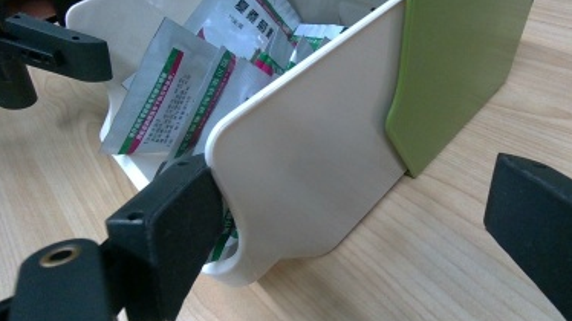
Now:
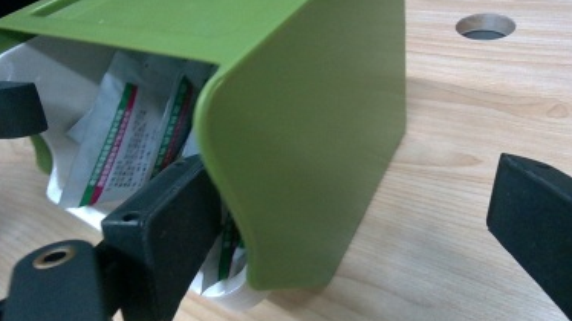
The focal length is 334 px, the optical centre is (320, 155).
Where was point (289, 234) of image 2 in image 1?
[416, 103]
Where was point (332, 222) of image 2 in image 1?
[438, 120]
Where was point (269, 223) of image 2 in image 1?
[412, 81]
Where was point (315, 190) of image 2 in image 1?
[441, 79]
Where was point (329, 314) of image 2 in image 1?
[412, 198]
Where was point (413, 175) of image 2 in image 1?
[506, 116]
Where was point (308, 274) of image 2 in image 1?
[411, 152]
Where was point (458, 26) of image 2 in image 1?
out of view
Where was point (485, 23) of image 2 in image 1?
out of view
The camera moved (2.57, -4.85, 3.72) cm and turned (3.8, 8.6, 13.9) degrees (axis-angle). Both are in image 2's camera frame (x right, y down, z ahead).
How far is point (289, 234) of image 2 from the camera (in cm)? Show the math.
Match in image 1: (416, 103)
Lens distortion: small
With the camera's turn undone = (416, 103) rotated by (-3.8, -8.6, -13.9) degrees = (351, 112)
Parallax in y = 112 - 234 = -122 px
Pixels from centre = 112 - 155 = -43 px
Depth = (focal length × move down - pixels from centre × move ahead) / parallax = (334 × (-4.85) - (-43) × 3.72) / (-122) = (-1619.9 - (-159.96)) / (-122) = -1459.94 / (-122) = 12.0 cm
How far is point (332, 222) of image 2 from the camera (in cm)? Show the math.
Match in image 1: (438, 120)
Lens distortion: small
With the camera's turn undone = (438, 120) rotated by (-3.8, -8.6, -13.9) degrees = (375, 123)
Parallax in y = 123 - 222 = -99 px
Pixels from centre = 123 - 155 = -32 px
Depth = (focal length × move down - pixels from centre × move ahead) / parallax = (334 × (-4.85) - (-32) × 3.72) / (-99) = (-1619.9 - (-119.04)) / (-99) = -1500.86 / (-99) = 15.2 cm
